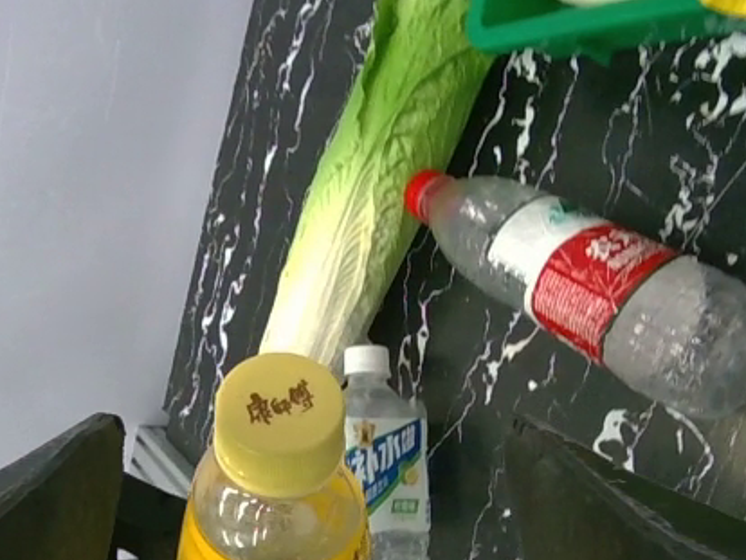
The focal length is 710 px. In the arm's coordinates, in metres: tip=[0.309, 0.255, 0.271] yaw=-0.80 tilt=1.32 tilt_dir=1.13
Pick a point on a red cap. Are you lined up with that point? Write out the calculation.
Red cap: pixel (415, 191)
Going straight down, the gripper lands at: (334, 436)
Offset right in the image ≈ -0.166 m (measured parallel to the ground, though from here the point appears right of the landing spot)
Offset up in the image ≈ 0.184 m
Image right, in the arm's axes = (cos(yaw), sin(yaw)) = (cos(-0.80), sin(-0.80)) = (0.697, -0.717)
Image up, in the arm's axes = (-sin(yaw), cos(yaw)) = (0.717, 0.697)
Move = offset right × image right + offset up × image up = -0.166 × (0.697, -0.717) + 0.184 × (0.717, 0.697) = (0.016, 0.247) m
Target = tip + move = (0.309, 0.255) + (0.016, 0.247) = (0.325, 0.502) m
Length of the move = √(0.016² + 0.247²) = 0.248 m
Lined up (within 0.02 m)? 0.248 ≥ 0.02, so no
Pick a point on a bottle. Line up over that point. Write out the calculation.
Bottle: pixel (687, 335)
Going straight down, the gripper lands at: (334, 436)
Offset right in the image ≈ -0.013 m (measured parallel to the ground, though from here the point appears right of the landing spot)
Offset up in the image ≈ 0.056 m
Image right, in the arm's axes = (cos(yaw), sin(yaw)) = (cos(-0.80), sin(-0.80)) = (0.697, -0.717)
Image up, in the arm's axes = (-sin(yaw), cos(yaw)) = (0.717, 0.697)
Move = offset right × image right + offset up × image up = -0.013 × (0.697, -0.717) + 0.056 × (0.717, 0.697) = (0.031, 0.048) m
Target = tip + move = (0.309, 0.255) + (0.031, 0.048) = (0.340, 0.303) m
Length of the move = √(0.031² + 0.048²) = 0.057 m
Already lined up (within 0.02 m)? 0.057 ≥ 0.02, so no
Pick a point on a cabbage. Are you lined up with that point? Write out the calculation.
Cabbage: pixel (418, 78)
Going straight down, the gripper lands at: (334, 436)
Offset right in the image ≈ -0.141 m (measured parallel to the ground, though from here the point appears right of the landing spot)
Offset up in the image ≈ 0.243 m
Image right, in the arm's axes = (cos(yaw), sin(yaw)) = (cos(-0.80), sin(-0.80)) = (0.697, -0.717)
Image up, in the arm's axes = (-sin(yaw), cos(yaw)) = (0.717, 0.697)
Move = offset right × image right + offset up × image up = -0.141 × (0.697, -0.717) + 0.243 × (0.717, 0.697) = (0.076, 0.270) m
Target = tip + move = (0.309, 0.255) + (0.076, 0.270) = (0.385, 0.525) m
Length of the move = √(0.076² + 0.270²) = 0.280 m
Lined up (within 0.02 m)? 0.280 ≥ 0.02, so no
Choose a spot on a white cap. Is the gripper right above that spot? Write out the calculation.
White cap: pixel (366, 357)
Going straight down, the gripper lands at: (334, 436)
Offset right in the image ≈ -0.228 m (measured parallel to the ground, though from here the point appears right of the landing spot)
Offset up in the image ≈ 0.091 m
Image right, in the arm's axes = (cos(yaw), sin(yaw)) = (cos(-0.80), sin(-0.80)) = (0.697, -0.717)
Image up, in the arm's axes = (-sin(yaw), cos(yaw)) = (0.717, 0.697)
Move = offset right × image right + offset up × image up = -0.228 × (0.697, -0.717) + 0.091 × (0.717, 0.697) = (-0.094, 0.227) m
Target = tip + move = (0.309, 0.255) + (-0.094, 0.227) = (0.215, 0.482) m
Length of the move = √((-0.094)² + 0.227²) = 0.246 m
Lined up (within 0.02 m)? 0.246 ≥ 0.02, so no
